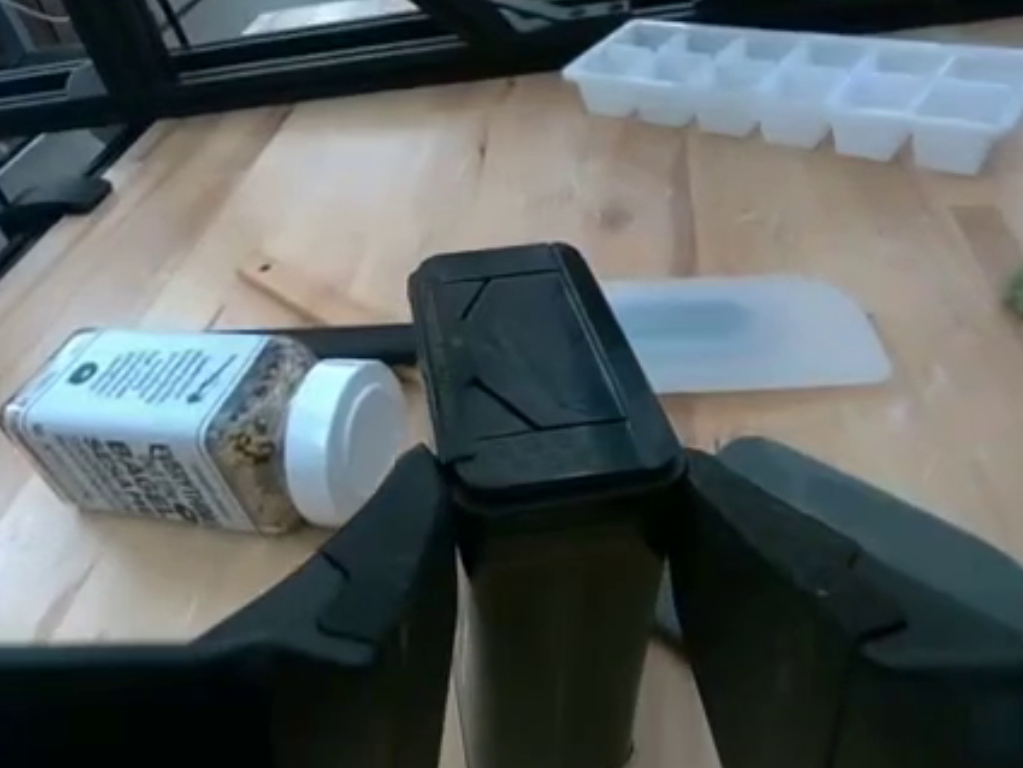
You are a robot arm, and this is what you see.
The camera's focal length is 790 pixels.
Suppose a toy car drives from the white cap at x=350, y=420 straight to the photo's right side. Does it have to cross the middle of the photo?
Yes.
Which direction, right or left, would you tug the white cap at x=350, y=420 to get it farther from the middle of the image?
Left.
